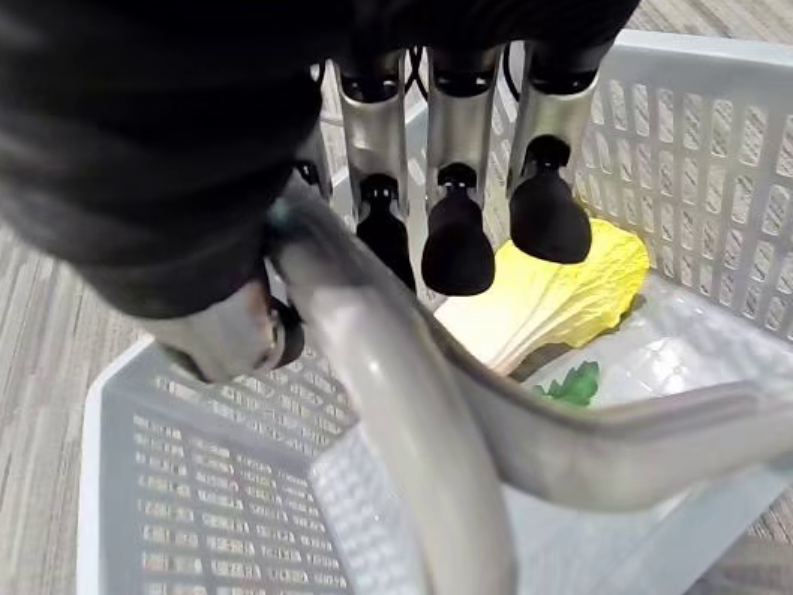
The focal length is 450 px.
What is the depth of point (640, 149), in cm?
26.8
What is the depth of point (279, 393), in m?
0.33
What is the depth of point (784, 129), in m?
0.20
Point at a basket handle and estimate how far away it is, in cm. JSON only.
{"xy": [360, 313], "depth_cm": 7.9}
